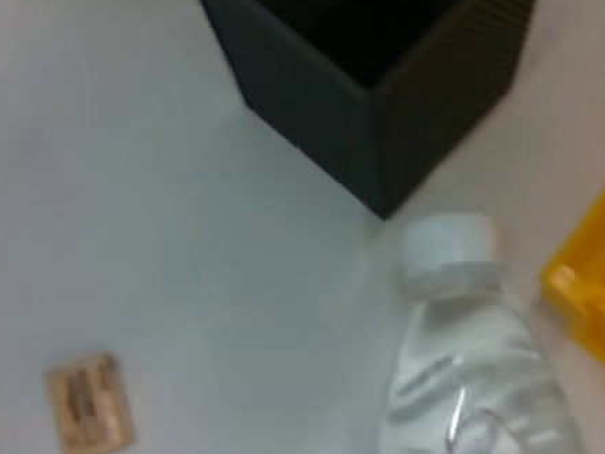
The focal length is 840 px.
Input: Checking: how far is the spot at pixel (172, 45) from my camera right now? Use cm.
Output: 33.0
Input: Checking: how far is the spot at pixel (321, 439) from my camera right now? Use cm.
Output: 27.7
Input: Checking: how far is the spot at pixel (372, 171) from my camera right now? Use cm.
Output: 25.4
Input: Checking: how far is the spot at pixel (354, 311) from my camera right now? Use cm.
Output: 28.9
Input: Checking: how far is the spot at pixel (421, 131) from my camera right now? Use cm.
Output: 25.2
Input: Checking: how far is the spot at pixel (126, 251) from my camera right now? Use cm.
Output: 30.6
